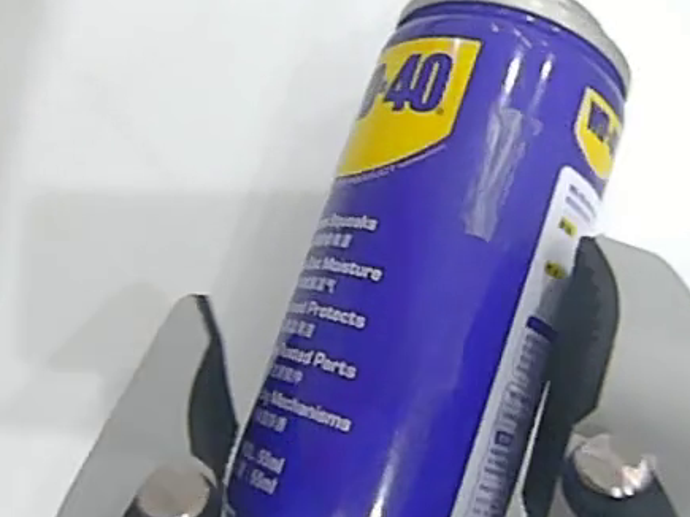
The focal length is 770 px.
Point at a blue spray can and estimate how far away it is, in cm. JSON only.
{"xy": [384, 438], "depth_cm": 9.9}
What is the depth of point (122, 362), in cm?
14.9
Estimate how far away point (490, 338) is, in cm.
10.2
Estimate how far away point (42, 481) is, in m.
0.145
